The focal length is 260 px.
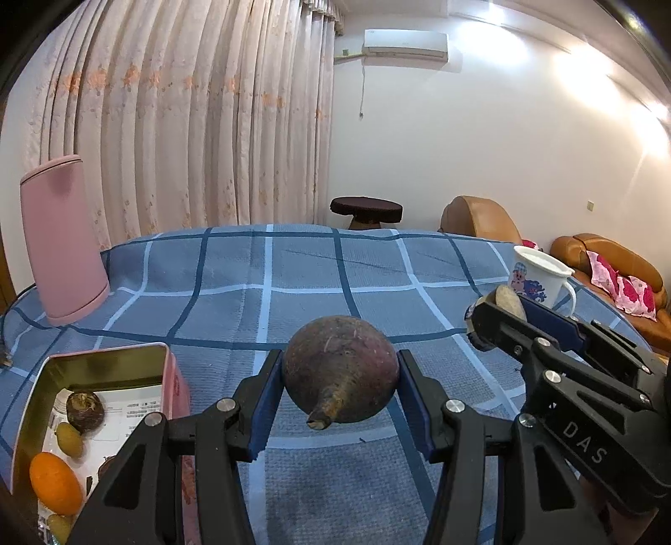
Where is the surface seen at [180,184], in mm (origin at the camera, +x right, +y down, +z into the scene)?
(-734, -489, 967)

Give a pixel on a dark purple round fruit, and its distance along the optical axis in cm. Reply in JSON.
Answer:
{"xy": [340, 369], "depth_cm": 8.8}

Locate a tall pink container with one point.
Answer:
[63, 239]

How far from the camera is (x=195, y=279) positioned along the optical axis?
0.327 meters

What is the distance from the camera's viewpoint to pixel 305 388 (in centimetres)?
9.1

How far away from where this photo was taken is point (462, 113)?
5.813 ft

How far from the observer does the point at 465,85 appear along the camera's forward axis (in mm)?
1605

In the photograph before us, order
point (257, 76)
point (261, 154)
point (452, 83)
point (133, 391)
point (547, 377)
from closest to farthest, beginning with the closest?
point (547, 377) → point (133, 391) → point (257, 76) → point (261, 154) → point (452, 83)

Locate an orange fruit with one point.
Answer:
(55, 482)

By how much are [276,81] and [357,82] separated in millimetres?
1100

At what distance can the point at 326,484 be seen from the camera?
0.126 meters

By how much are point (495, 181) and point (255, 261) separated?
2468mm

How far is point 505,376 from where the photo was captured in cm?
20.9

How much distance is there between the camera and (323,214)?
2516 mm

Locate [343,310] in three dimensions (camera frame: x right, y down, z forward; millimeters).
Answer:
(7, 25, 305)

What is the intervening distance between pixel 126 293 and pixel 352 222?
2.006 metres

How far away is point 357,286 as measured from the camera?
35.2 cm

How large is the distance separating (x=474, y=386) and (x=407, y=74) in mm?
2690

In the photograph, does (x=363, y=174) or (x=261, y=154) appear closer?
(x=261, y=154)

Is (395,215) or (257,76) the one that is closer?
(257,76)

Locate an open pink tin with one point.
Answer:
[105,361]
